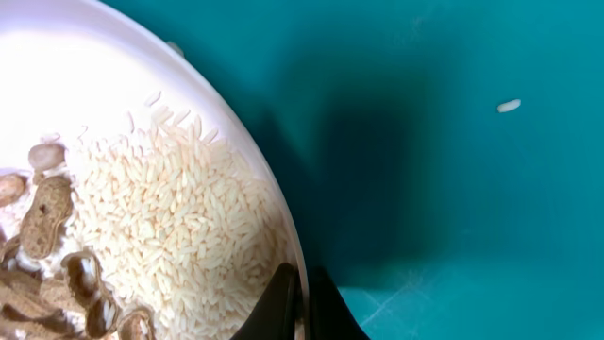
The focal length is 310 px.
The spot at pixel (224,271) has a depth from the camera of 4.1 inches.
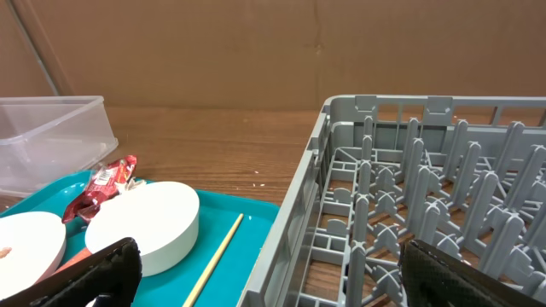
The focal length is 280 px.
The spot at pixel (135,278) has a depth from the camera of 3.6 inches.
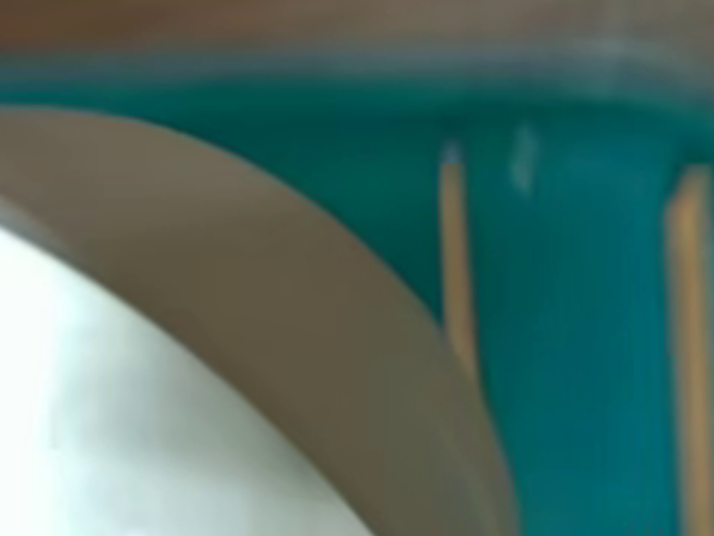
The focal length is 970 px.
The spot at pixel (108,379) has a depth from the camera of 4.8 inches.
